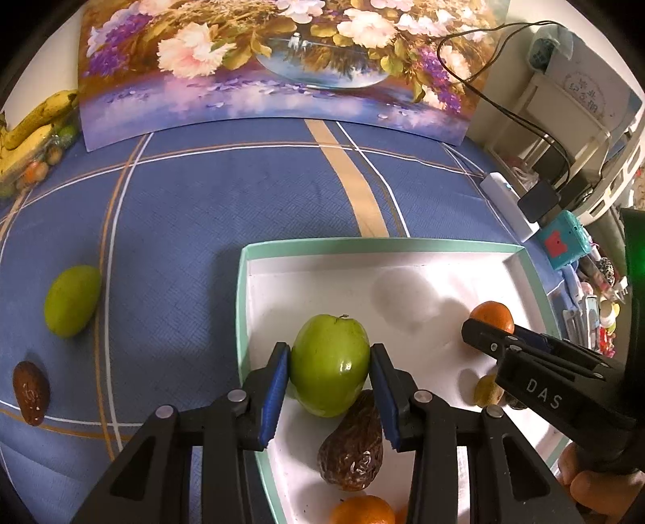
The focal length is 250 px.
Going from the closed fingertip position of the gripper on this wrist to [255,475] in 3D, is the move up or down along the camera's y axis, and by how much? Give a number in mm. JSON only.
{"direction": "down", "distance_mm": 69}

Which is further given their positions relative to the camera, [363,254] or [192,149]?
[192,149]

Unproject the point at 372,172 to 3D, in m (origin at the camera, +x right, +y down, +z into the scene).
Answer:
(0.047, -0.111, 0.227)

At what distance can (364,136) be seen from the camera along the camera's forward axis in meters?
0.269

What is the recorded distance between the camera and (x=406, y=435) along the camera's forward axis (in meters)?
0.063

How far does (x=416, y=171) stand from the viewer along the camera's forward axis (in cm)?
25.9

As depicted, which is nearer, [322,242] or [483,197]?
[322,242]

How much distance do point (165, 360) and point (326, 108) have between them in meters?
0.314

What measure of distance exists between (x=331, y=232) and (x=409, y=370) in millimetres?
110

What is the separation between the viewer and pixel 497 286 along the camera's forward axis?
0.210 meters

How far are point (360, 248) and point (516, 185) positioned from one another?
49.5 centimetres

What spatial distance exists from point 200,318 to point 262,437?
0.294 feet

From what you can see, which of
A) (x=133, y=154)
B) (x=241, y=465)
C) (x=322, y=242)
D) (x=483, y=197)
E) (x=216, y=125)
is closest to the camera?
(x=241, y=465)

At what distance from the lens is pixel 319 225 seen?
17.7cm

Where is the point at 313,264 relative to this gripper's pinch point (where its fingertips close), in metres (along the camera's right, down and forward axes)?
(-0.007, -0.047, 0.025)

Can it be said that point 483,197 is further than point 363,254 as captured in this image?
Yes

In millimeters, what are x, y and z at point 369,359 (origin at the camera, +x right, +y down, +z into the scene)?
(21, 37, 114)

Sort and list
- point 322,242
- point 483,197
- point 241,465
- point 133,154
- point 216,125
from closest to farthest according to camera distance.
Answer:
point 241,465
point 322,242
point 133,154
point 216,125
point 483,197

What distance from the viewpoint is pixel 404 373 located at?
3.61 inches

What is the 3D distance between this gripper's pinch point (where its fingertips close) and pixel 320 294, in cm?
3.7

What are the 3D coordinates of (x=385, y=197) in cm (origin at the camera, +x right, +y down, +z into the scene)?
(5.5, -7.9, 21.2)

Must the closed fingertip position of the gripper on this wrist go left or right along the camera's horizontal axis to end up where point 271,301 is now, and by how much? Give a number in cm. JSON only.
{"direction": "left", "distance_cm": 3.2}

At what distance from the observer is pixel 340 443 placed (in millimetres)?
99

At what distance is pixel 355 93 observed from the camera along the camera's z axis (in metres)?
0.247

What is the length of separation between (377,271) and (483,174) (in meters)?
0.312

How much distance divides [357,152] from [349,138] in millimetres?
33

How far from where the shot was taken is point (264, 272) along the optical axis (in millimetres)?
147
